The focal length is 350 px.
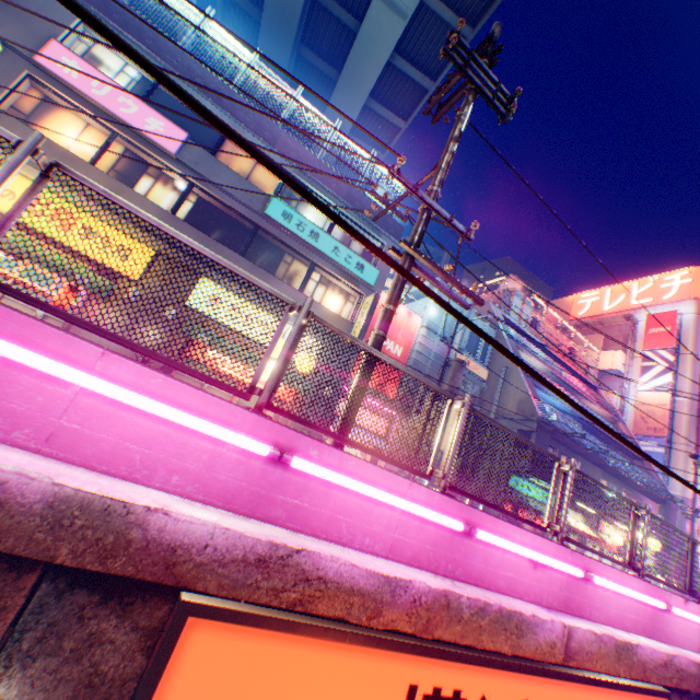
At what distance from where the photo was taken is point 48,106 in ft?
38.6

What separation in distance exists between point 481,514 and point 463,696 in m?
1.62

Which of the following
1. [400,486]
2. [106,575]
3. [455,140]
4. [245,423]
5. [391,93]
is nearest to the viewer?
[106,575]

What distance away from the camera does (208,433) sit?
2805mm

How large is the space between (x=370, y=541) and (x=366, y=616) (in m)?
0.70

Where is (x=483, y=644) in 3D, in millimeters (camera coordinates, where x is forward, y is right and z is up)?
(3250, 1244, -2737)

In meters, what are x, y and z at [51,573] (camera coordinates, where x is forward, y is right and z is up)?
(2.00, -1.70, -1.28)

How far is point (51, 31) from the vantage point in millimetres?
11523

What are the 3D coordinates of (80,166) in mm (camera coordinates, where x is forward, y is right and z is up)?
(11500, -8859, 6020)

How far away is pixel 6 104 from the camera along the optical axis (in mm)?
10883

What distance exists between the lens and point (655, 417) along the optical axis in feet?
107

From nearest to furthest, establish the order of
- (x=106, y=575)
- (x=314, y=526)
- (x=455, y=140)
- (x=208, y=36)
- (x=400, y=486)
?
(x=106, y=575) < (x=314, y=526) < (x=400, y=486) < (x=208, y=36) < (x=455, y=140)

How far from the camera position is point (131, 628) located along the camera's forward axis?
2.14 m

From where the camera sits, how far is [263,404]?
332 cm

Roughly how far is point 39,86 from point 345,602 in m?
17.2

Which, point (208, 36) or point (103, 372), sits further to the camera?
point (208, 36)

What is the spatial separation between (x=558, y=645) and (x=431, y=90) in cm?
2774

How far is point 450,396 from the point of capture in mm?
4742

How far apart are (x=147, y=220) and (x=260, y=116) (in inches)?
572

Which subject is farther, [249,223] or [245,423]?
[249,223]

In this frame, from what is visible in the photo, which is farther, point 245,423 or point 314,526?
point 314,526

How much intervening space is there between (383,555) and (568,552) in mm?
3094

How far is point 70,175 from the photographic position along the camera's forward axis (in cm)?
296
